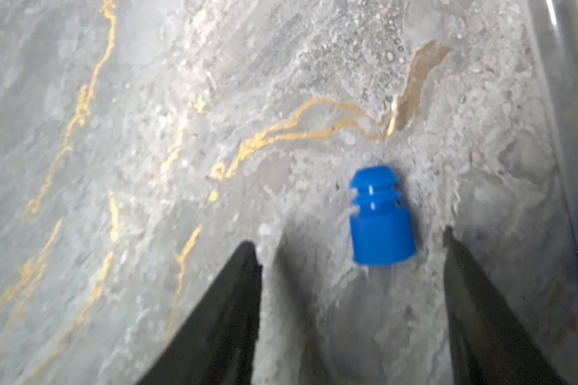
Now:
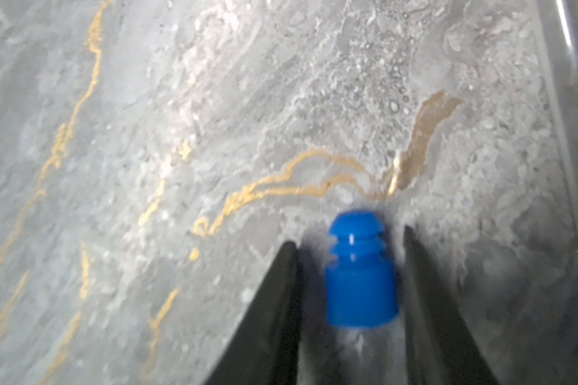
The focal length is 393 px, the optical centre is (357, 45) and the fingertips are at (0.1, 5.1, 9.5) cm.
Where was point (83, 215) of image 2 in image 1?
[109, 166]
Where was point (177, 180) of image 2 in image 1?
[194, 131]
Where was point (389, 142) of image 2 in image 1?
[386, 88]
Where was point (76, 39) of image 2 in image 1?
[91, 7]
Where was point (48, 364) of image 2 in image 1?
[86, 298]
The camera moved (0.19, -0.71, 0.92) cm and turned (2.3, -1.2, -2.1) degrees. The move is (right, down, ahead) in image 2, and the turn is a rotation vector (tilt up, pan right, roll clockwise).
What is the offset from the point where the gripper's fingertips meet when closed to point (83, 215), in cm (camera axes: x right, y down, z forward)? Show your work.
Match in image 1: (109, 166)
Lens distortion: small
With the camera's turn undone = (109, 166) rotated by (-2.3, 1.2, 2.1) degrees = (113, 173)
Disparity in y = 173 - 215 = -42 px
Pixels from centre = 173 - 45 = 128 px
Depth = (focal length * move down - pixels from centre * move ahead) / disparity = (393 * (-0.71) - 128 * 0.92) / (-42) = (-279.03 - 117.76) / (-42) = -396.79 / (-42) = 9.4 cm
Right of the camera: about -6.6 cm
Down from the camera: about 3.8 cm
From the fingertips = (right, down, depth) - fingertips = (-6.6, 3.8, 9.4) - (0.1, 5.1, 9.5) = (-6.7, -1.3, -0.1) cm
Would closing now pinch that exact spot? no
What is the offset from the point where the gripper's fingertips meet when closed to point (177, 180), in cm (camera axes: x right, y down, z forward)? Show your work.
Match in image 1: (194, 131)
Lens distortion: small
With the camera's turn undone = (194, 131) rotated by (-2.3, 1.2, 2.1) degrees = (199, 141)
Disparity in y = 141 - 180 = -39 px
Pixels from centre = 141 - 45 = 96 px
Depth = (focal length * move down - pixels from centre * move ahead) / disparity = (393 * (-0.71) - 96 * 0.92) / (-39) = (-279.03 - 88.32) / (-39) = -367.35 / (-39) = 9.4 cm
Right of the camera: about -4.3 cm
Down from the camera: about 3.0 cm
From the fingertips = (right, down, depth) - fingertips = (-4.3, 3.0, 9.4) - (0.1, 5.1, 9.5) = (-4.4, -2.1, -0.1) cm
Would closing now pinch that exact spot? no
